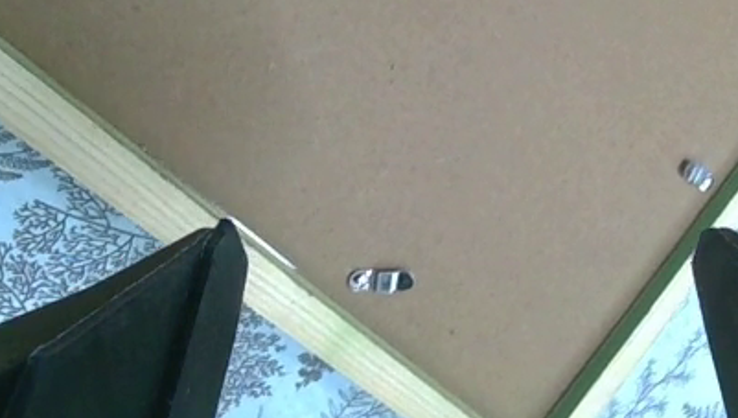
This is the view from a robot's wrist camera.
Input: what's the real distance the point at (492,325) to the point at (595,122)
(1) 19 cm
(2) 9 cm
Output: (2)
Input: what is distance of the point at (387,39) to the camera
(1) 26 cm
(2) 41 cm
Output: (1)
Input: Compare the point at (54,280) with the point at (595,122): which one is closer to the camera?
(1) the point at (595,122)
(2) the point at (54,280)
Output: (2)
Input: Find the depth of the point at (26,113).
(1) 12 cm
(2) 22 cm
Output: (2)
